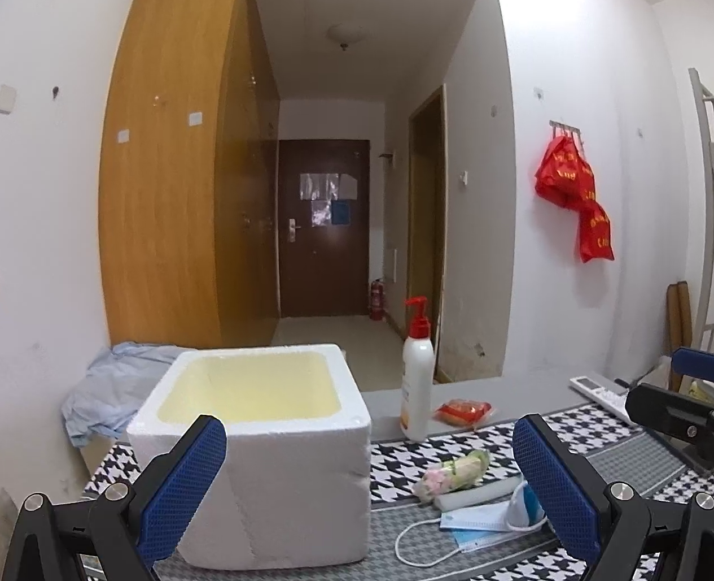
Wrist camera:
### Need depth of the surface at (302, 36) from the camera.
Approximately 2.14 metres

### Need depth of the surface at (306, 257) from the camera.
Approximately 3.90 metres

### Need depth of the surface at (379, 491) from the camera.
Approximately 0.35 metres

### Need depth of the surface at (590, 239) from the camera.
Approximately 1.35 metres

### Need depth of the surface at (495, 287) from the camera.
Approximately 1.57 metres

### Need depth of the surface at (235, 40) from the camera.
Approximately 1.30 metres

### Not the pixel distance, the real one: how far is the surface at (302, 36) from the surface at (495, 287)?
Approximately 2.30 metres

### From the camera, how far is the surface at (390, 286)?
Approximately 3.61 metres

